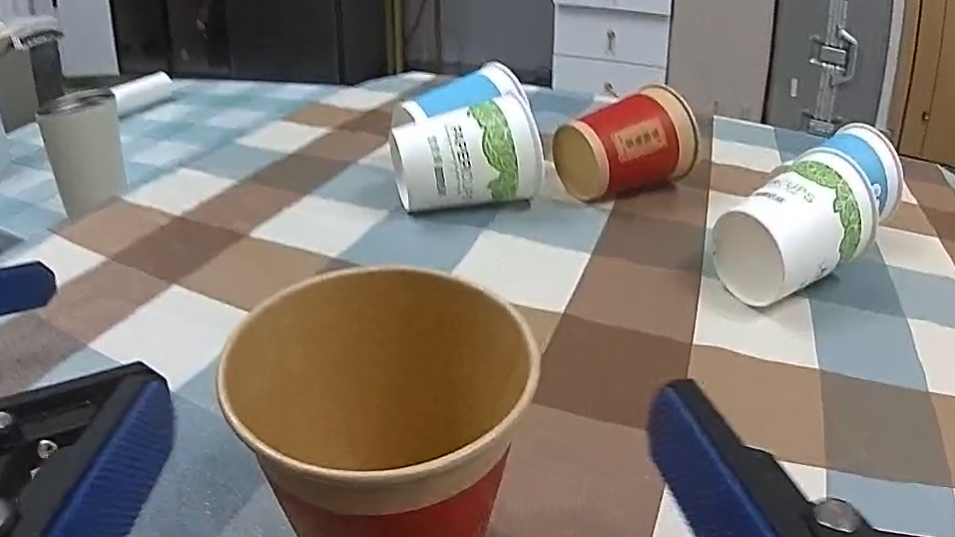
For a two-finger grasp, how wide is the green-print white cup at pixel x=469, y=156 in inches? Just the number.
2.4
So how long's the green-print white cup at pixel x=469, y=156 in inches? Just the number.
3.6
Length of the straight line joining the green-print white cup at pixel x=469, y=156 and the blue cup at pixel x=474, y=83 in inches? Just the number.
3.8
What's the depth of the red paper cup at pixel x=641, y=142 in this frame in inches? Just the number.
14.8
